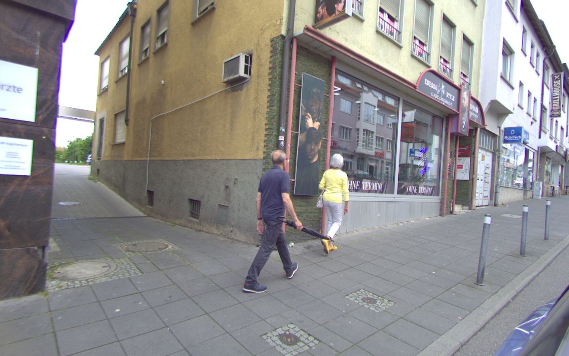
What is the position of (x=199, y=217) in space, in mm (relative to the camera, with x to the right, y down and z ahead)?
(-1977, 891, 7184)

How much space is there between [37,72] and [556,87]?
1136 inches

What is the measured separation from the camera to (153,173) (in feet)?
31.5

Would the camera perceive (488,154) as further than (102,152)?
No

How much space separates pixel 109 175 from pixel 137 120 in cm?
410

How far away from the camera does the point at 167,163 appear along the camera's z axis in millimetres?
8770

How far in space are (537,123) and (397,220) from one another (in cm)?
1665

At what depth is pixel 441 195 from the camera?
9940mm

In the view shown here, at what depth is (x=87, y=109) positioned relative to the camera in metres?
16.8

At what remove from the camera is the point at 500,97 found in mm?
11838

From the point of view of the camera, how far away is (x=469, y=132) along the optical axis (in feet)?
39.1

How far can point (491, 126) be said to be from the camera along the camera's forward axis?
1298 cm

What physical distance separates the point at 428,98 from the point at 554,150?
19.3 meters

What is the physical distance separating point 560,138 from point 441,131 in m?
22.1

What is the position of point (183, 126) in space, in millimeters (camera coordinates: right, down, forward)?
(-2654, -1299, 8073)

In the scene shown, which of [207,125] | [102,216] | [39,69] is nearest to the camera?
[39,69]

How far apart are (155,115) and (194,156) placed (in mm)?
3172

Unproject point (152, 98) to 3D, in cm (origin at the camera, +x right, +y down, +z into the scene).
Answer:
(-431, -250, 997)

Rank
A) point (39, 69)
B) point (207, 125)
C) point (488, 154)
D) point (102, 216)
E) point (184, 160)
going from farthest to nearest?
point (488, 154)
point (102, 216)
point (184, 160)
point (207, 125)
point (39, 69)

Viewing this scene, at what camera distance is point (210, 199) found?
679 centimetres

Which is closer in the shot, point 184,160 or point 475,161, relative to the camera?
point 184,160

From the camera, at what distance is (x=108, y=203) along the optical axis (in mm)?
10630

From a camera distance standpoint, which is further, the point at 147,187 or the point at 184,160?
the point at 147,187
